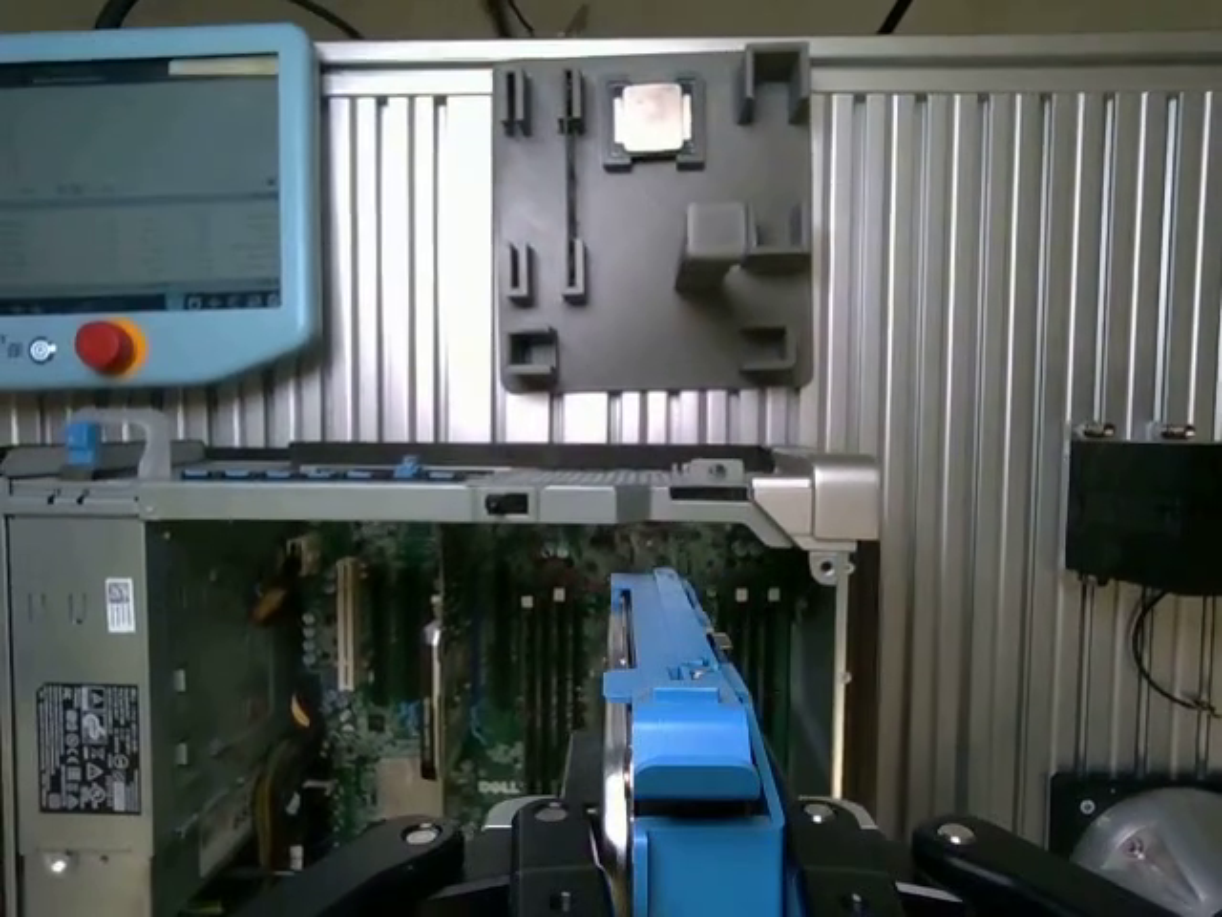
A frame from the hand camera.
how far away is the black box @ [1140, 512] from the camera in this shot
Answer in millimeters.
422
